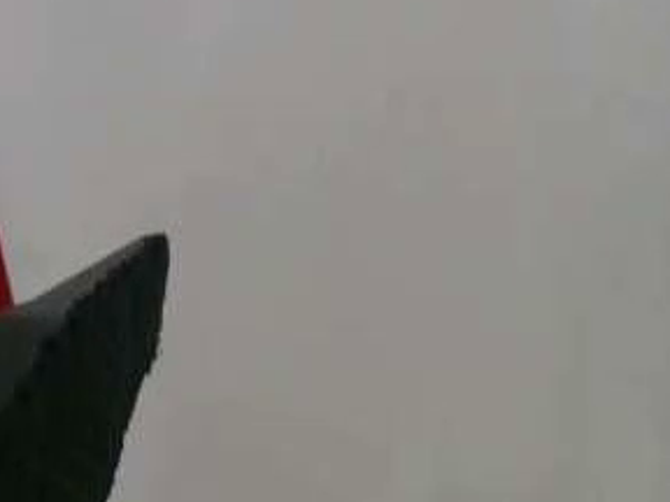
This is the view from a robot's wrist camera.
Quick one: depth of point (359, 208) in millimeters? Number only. 472
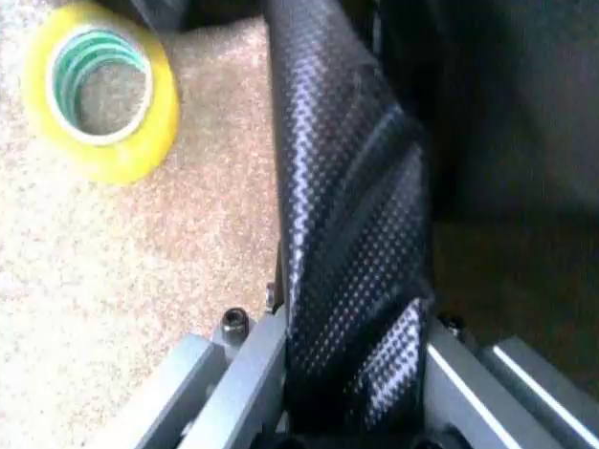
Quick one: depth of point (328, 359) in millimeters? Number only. 81
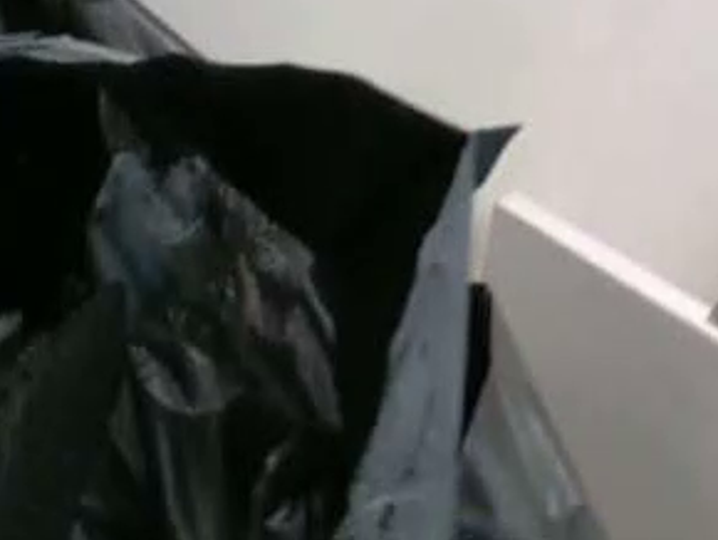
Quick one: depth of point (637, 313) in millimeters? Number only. 491
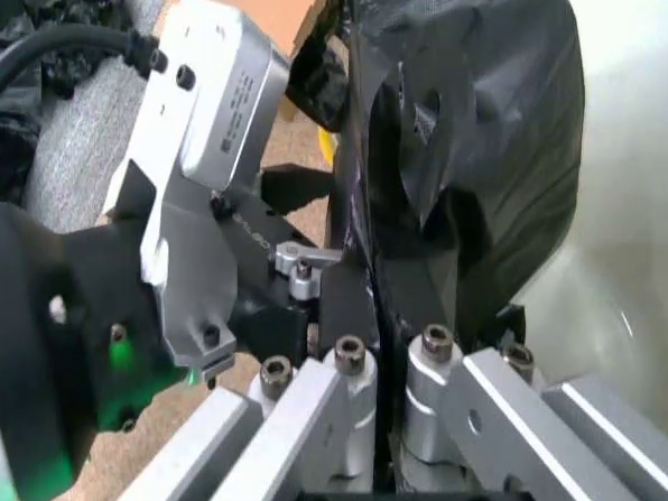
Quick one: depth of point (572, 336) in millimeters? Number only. 314
